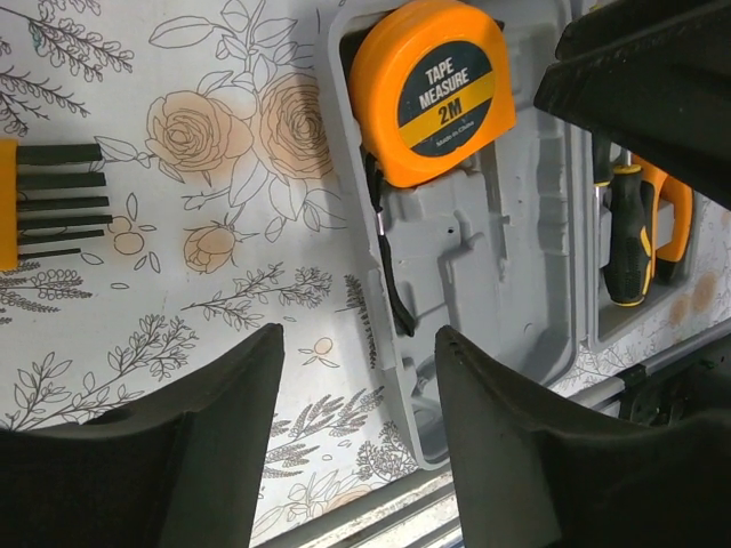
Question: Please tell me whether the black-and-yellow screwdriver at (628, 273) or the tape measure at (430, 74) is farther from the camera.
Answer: The black-and-yellow screwdriver, it's more distant.

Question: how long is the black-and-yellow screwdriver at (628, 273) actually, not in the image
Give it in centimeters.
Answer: close to 8.6 cm

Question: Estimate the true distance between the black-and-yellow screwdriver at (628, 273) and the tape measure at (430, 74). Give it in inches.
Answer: Estimated: 7.2 in.

